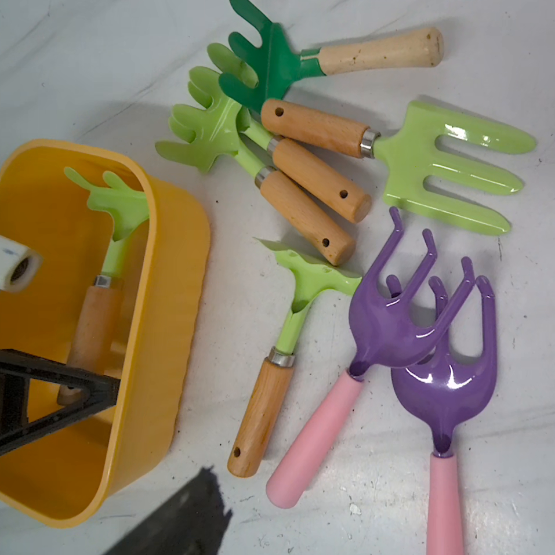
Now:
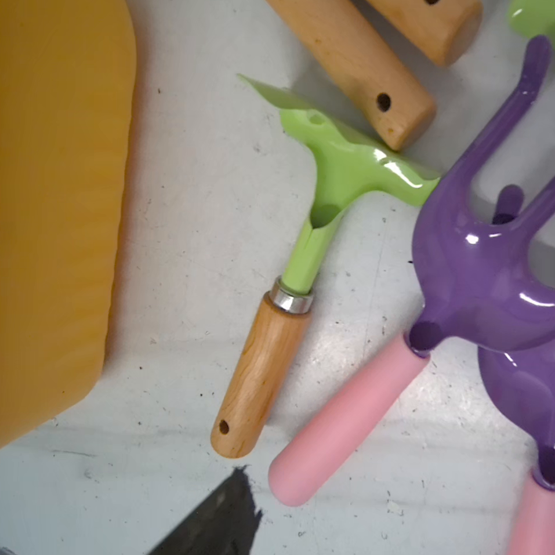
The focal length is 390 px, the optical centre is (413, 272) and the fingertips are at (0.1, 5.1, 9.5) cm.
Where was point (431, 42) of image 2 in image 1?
[346, 213]
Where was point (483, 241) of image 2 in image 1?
[385, 308]
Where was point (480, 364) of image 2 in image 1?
[393, 383]
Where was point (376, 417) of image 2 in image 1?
[336, 429]
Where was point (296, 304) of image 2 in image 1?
[284, 360]
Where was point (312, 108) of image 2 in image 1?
[290, 249]
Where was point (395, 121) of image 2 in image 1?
[332, 251]
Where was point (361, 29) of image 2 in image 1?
[314, 210]
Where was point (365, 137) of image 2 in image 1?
[318, 260]
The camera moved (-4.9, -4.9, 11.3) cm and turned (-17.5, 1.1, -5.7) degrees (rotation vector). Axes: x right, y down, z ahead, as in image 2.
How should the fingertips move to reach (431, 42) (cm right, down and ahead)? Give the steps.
In image 1: (346, 213)
Lens distortion: small
With the camera's turn undone = (346, 213) rotated by (17.5, -1.1, 5.7) degrees = (344, 73)
Disparity in x = 344 - 431 = -87 px
Pixels from centre = 344 - 413 = -69 px
Depth = (focal length * move right - pixels from centre * move ahead) / disparity = (390 * (-4.9) - (-69) * 11.3) / (-87) = (-1911 - (-779.7)) / (-87) = -1131.3 / (-87) = 13.0 cm
Right of the camera ≈ 0.6 cm
Down from the camera ≈ -7.2 cm
Offset = (right, down, depth) - fingertips = (0.6, -7.2, 13.0) - (0.1, 5.1, 9.5) = (0.5, -12.3, 3.5) cm
Between the fingers? no
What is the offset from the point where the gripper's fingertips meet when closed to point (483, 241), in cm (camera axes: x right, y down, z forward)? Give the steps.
In image 1: (385, 308)
Lens distortion: small
With the camera's turn undone = (385, 308) rotated by (17.5, -1.1, 5.7) degrees = (379, 184)
Disparity in x = 379 - 483 = -104 px
Pixels from centre = 379 - 413 = -34 px
Depth = (focal length * move right - pixels from centre * move ahead) / disparity = (390 * (-4.9) - (-34) * 11.3) / (-104) = (-1911 - (-384.2)) / (-104) = -1526.8 / (-104) = 14.7 cm
Right of the camera = (x - centre x) * depth / focal length = (483 - 413) * 14.7 / 390 = 2.6 cm
Down from the camera = (y - centre y) * depth / focal length = (241 - 272) * 14.7 / 390 = -1.2 cm
Offset = (right, down, depth) - fingertips = (2.6, -1.2, 14.7) - (0.1, 5.1, 9.5) = (2.5, -6.3, 5.2) cm
Between the fingers? no
